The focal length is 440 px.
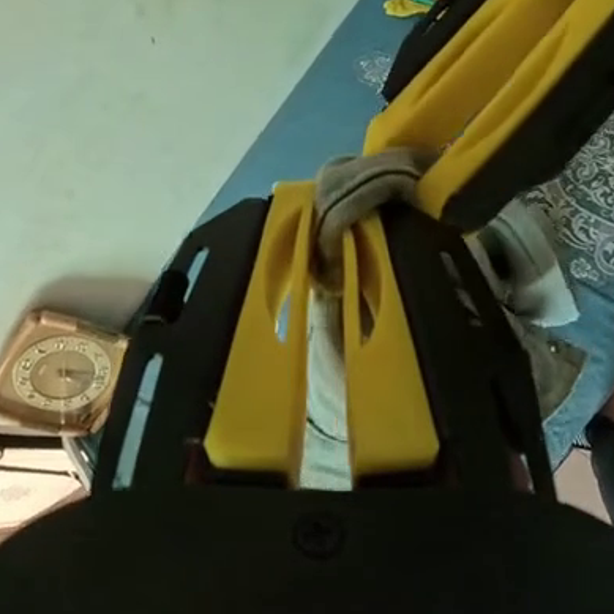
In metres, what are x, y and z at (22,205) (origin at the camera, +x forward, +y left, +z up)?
(1.215, 0.900, 0.275)

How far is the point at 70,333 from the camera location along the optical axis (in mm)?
1639

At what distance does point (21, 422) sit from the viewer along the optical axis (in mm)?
1745

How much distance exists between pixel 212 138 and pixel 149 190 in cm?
32.2

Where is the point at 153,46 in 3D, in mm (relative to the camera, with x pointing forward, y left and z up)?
(1162, 486, 779)

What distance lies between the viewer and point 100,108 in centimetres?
118.8

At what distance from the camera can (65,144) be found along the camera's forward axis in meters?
1.184

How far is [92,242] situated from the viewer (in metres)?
1.534

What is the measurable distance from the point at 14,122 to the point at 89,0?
399mm

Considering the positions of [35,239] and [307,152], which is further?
[307,152]

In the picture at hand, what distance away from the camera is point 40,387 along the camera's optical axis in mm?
1714

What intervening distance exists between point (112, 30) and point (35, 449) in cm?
205.9

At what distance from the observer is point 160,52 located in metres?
1.197

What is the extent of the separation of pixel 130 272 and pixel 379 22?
149.1 centimetres

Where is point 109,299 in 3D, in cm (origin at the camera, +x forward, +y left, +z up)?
(181.4, 84.1, 0.7)

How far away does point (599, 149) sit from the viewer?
1.212 meters

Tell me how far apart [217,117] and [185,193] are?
343 mm

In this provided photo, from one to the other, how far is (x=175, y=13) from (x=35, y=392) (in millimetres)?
1593

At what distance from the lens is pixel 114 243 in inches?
63.95
